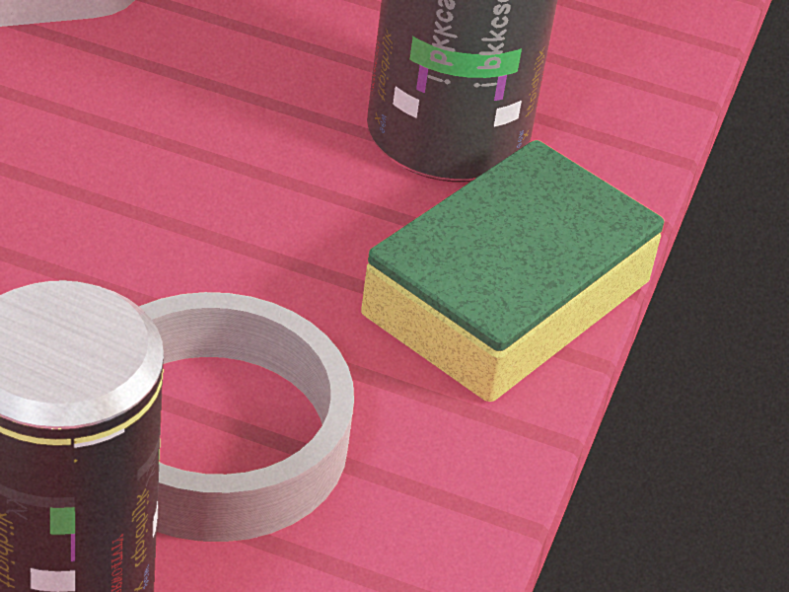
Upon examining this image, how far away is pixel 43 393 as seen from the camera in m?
0.516

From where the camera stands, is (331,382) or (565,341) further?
(565,341)

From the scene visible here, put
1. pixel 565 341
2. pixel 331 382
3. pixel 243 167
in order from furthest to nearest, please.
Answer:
pixel 243 167, pixel 565 341, pixel 331 382

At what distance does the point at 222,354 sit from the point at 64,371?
198 mm

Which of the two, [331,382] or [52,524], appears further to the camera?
[331,382]

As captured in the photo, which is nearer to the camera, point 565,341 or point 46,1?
point 565,341

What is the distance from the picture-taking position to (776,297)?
6.844 feet

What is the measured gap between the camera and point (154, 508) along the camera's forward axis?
22.35 inches

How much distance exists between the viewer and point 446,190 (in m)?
0.799

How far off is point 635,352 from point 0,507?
1504 mm

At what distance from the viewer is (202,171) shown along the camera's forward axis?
31.17 inches

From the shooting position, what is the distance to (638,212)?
752mm

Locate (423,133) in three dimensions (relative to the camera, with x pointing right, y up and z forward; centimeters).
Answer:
(1.1, 6.2, 78.5)

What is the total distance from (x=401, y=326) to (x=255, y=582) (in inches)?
4.77

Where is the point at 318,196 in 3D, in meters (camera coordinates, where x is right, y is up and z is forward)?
(-0.029, 0.038, 0.788)

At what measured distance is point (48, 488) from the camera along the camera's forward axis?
1.738 ft

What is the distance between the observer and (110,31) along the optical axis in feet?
2.790

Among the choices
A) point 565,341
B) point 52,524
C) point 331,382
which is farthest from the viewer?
point 565,341

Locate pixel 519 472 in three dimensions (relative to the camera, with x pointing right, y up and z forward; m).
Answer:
(0.042, -0.060, 0.695)

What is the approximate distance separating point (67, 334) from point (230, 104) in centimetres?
30.5

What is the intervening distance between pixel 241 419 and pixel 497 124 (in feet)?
0.538

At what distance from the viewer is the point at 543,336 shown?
719mm

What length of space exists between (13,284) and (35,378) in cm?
22.2
